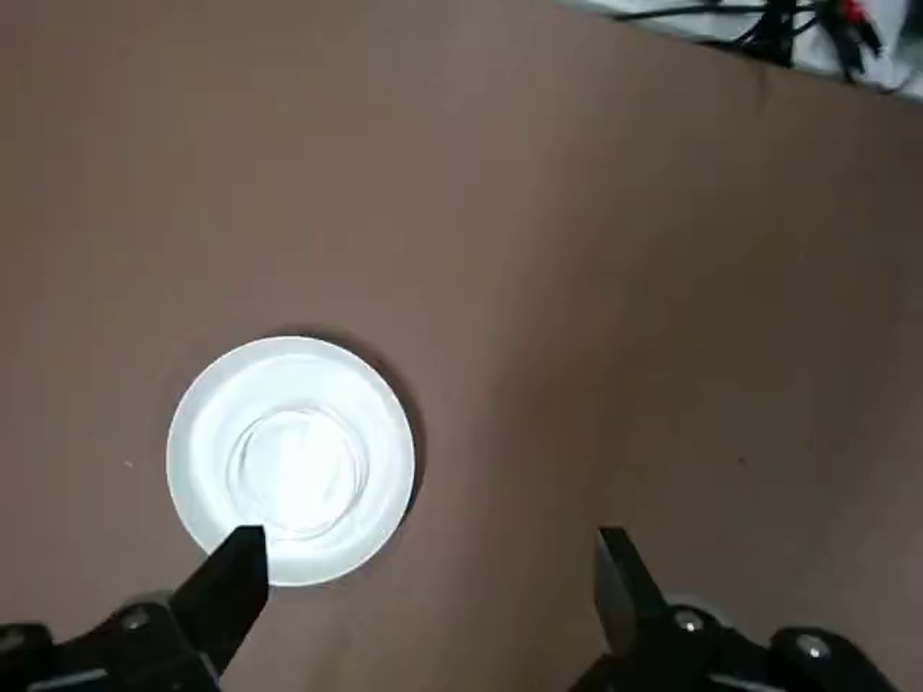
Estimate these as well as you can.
Given the gripper's current pointing direction, how far ahead of the fingertips is the round white plate at (290, 440), in inches? A rough figure will do. Just the number.
10
